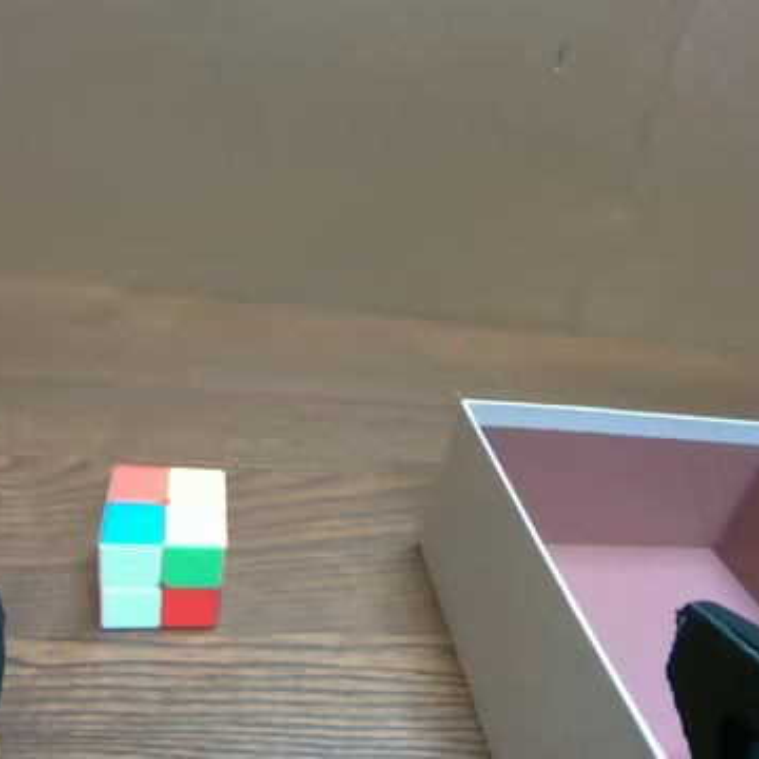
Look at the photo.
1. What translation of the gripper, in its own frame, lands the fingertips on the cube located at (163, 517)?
2.9 inches to the left, 4.0 inches down, 6.2 inches forward
